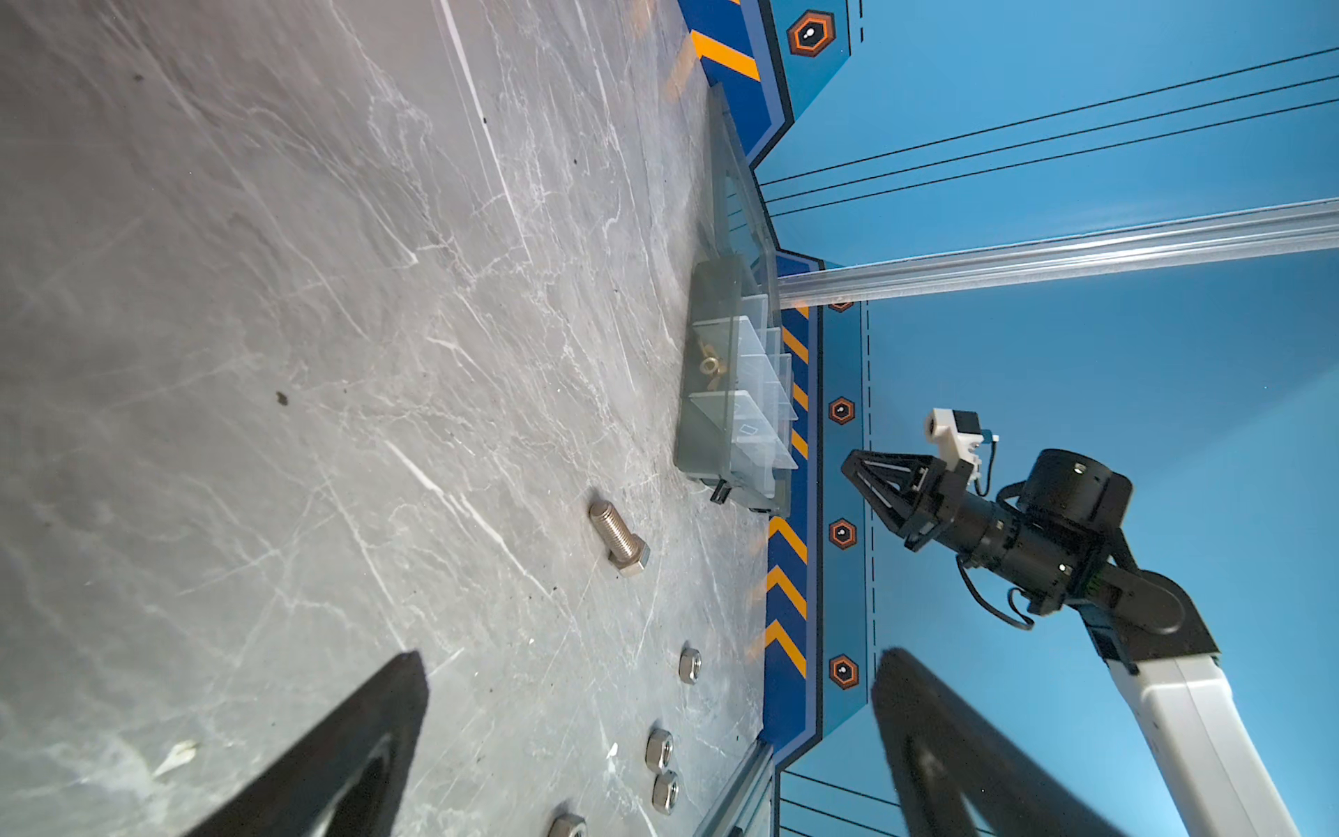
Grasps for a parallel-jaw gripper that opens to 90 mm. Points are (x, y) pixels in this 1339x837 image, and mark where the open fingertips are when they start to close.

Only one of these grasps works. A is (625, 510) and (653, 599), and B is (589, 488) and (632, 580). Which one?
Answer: B

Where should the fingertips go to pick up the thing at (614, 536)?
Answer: [[599, 561], [625, 513]]

